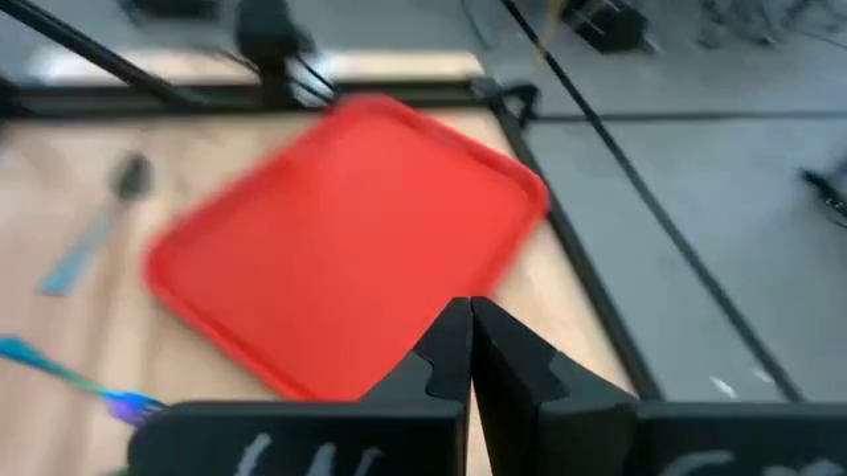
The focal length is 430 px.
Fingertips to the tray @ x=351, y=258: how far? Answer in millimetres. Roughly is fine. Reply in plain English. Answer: Measured from the fingertips, the tray is 414 mm away.
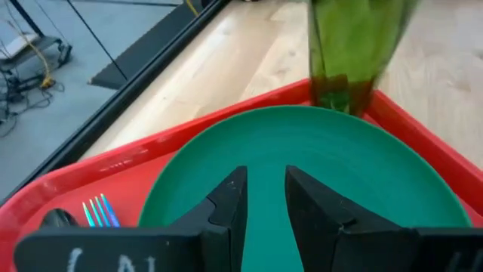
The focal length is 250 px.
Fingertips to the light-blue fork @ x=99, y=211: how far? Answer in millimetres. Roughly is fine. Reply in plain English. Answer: Measured from the fingertips, the light-blue fork @ x=99, y=211 is 224 mm away.
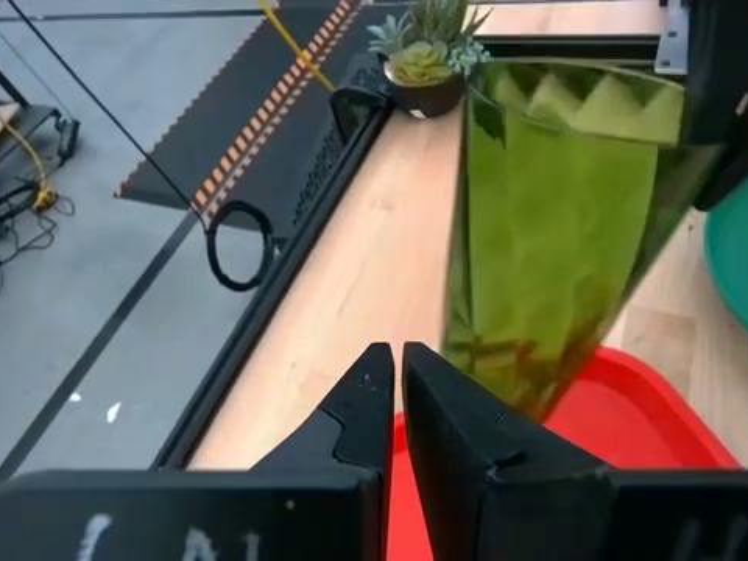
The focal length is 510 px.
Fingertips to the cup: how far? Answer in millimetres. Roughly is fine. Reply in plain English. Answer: Measured from the fingertips, the cup is 89 mm away.
